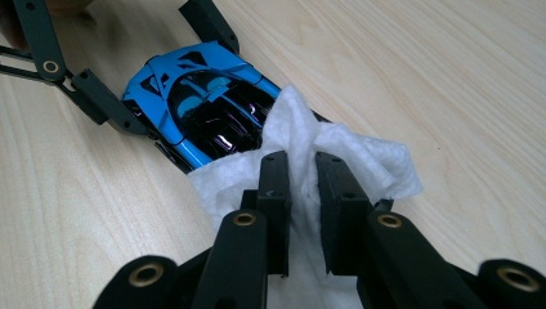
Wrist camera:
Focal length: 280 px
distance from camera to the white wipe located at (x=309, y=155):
0.103 m
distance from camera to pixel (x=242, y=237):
0.063 m
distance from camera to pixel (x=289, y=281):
0.093 m
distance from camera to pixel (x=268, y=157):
0.096 m
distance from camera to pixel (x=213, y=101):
0.140 m
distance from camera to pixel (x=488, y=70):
0.197 m
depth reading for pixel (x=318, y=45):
0.199 m
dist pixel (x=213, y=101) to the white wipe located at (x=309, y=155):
0.063 m
